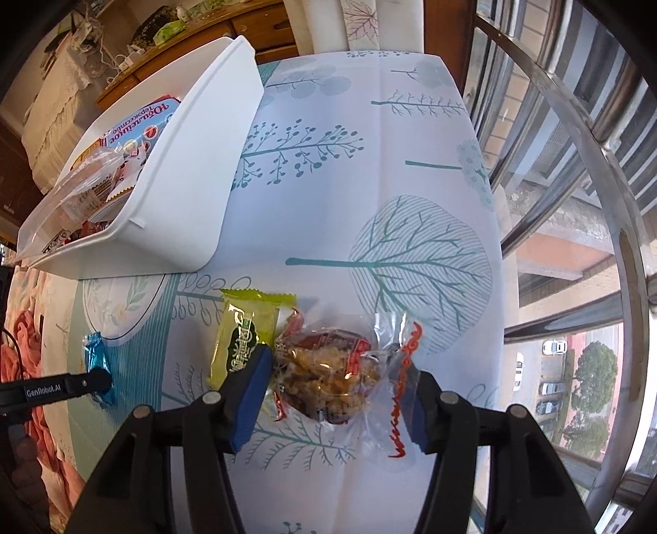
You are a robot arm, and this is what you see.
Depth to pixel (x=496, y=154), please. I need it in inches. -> around 20.2 inches
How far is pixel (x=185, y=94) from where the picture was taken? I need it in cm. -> around 21.0 centimetres
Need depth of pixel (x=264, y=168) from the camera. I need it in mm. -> around 184 millimetres
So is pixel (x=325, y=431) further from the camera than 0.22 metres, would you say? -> no
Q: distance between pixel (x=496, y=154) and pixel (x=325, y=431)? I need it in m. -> around 0.745 metres
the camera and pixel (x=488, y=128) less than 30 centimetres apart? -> no
